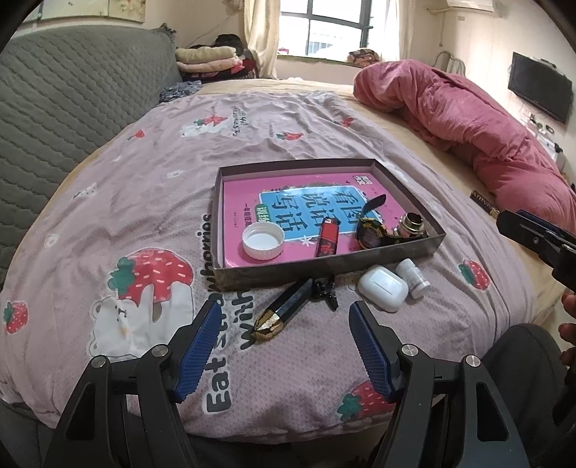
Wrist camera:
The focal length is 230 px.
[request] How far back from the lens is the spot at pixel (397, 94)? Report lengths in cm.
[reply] 75.7 cm
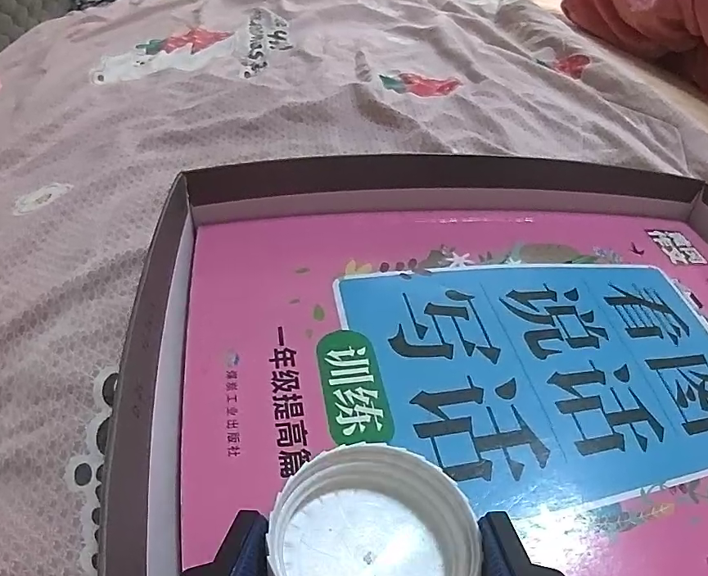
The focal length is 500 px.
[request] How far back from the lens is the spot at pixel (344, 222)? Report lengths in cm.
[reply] 23.3 cm
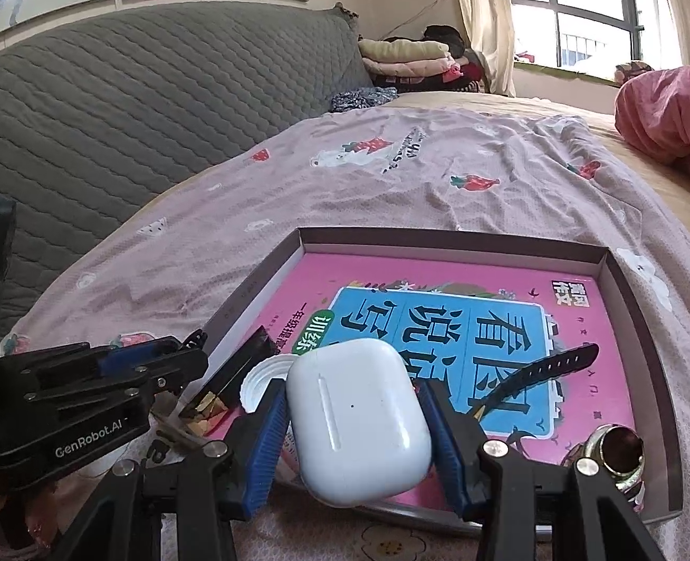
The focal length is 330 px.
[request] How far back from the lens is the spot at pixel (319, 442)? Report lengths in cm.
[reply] 8.9 cm
